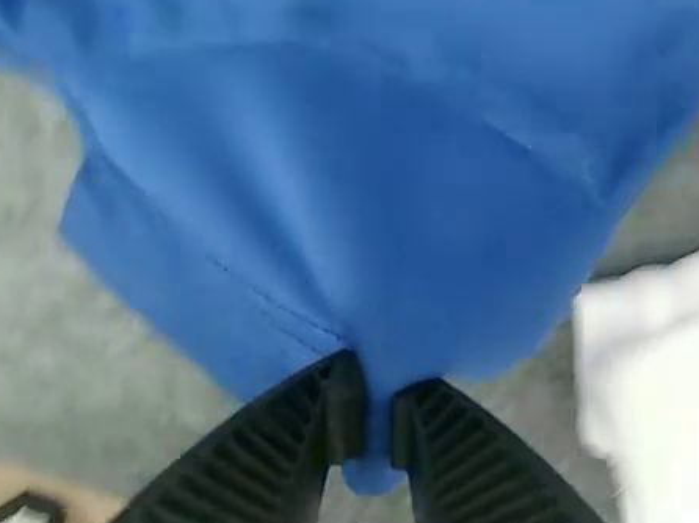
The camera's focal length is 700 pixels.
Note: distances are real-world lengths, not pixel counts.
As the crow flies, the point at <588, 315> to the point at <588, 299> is 0.5 cm.
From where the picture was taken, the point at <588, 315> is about 21.9 cm away.
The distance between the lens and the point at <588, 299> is 21.7 cm.
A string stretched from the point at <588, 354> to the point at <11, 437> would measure 20.2 cm.
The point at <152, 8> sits 19.1 cm from the camera.
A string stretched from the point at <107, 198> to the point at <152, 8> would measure 5.7 cm.
